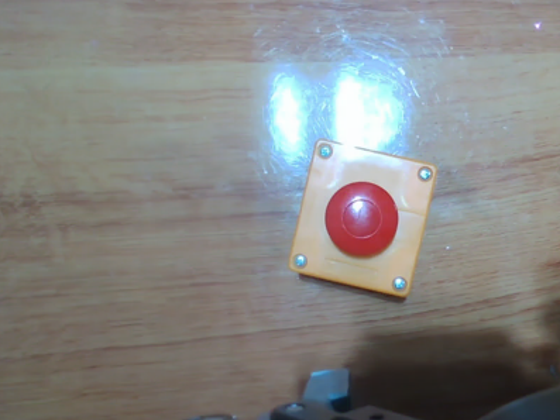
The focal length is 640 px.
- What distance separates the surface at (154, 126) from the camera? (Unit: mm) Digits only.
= 437
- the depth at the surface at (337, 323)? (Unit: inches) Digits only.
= 16.6
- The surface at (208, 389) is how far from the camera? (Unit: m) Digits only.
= 0.432
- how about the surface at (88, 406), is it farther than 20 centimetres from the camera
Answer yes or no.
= yes
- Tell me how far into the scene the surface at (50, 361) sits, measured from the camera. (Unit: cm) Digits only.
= 44.5
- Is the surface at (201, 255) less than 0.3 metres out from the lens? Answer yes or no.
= no
